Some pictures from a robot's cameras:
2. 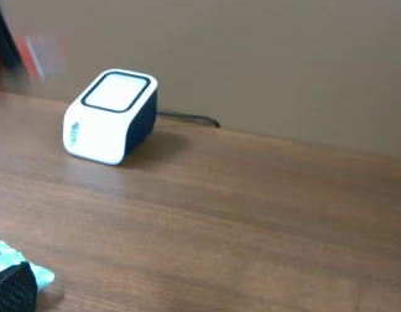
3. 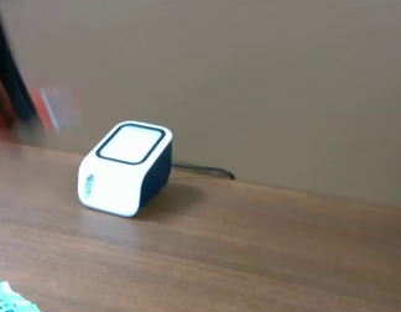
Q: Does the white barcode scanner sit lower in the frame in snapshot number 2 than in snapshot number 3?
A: no
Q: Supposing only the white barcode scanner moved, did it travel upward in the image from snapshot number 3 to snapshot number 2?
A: yes
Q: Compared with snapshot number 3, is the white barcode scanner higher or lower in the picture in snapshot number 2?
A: higher
